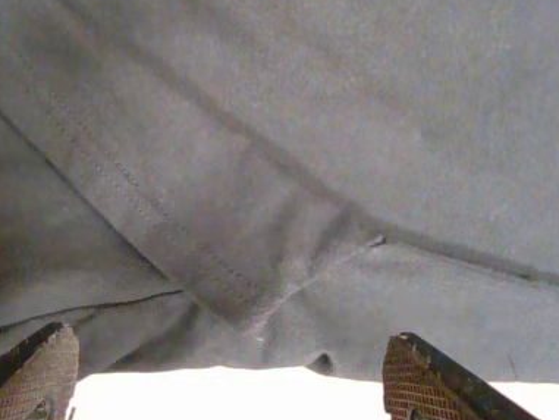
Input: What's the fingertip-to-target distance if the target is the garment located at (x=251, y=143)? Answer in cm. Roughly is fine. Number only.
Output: 12
